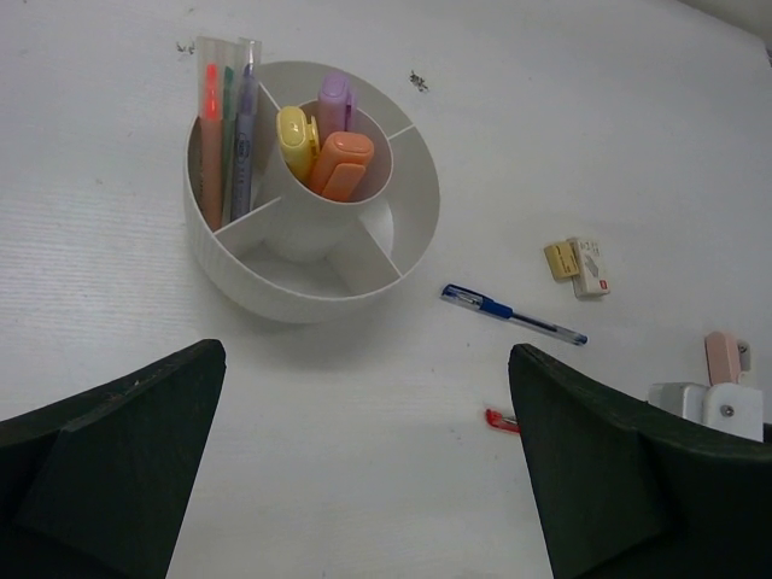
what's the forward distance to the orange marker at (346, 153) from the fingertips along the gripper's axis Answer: Roughly 4.0 inches.
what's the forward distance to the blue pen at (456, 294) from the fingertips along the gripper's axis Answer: Roughly 6.3 inches.
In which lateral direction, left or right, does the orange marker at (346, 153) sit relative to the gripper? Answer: Hmm, left.
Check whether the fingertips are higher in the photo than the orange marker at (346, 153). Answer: No.
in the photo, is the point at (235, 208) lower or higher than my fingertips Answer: The point at (235, 208) is higher in the photo.
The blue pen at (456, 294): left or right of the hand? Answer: Easy: right.
